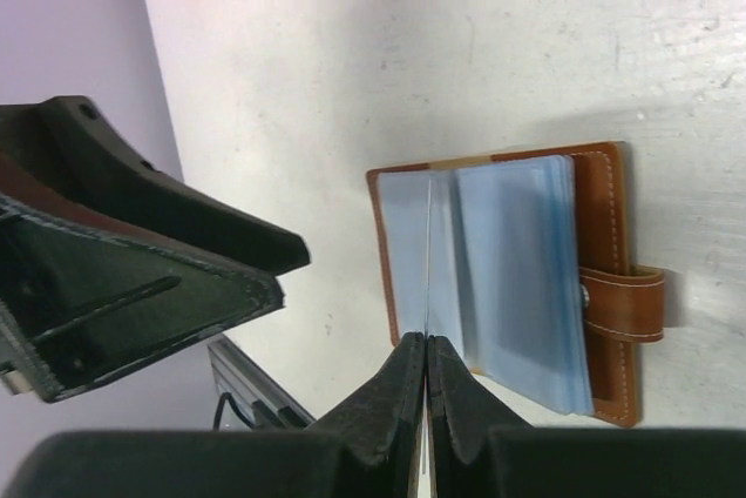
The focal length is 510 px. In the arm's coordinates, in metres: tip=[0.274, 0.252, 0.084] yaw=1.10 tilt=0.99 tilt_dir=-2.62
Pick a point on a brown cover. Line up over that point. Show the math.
Brown cover: at (623, 314)
Where the gripper would land: (553, 293)
Gap right in the image ≈ 0.026 m
Gap up in the image ≈ 0.002 m
Image right, in the arm's axes = (cos(yaw), sin(yaw)) = (cos(1.10), sin(1.10)) = (0.454, 0.891)
Image up, in the arm's axes = (-sin(yaw), cos(yaw)) = (-0.891, 0.454)
Move = gap right × image right + gap up × image up = 0.026 × (0.454, 0.891) + 0.002 × (-0.891, 0.454) = (0.010, 0.024) m
Goal = tip + move = (0.274, 0.252) + (0.010, 0.024) = (0.284, 0.276) m
Length of the move = √(0.010² + 0.024²) = 0.026 m
Already lined up (within 0.02 m)? 0.026 ≥ 0.02, so no
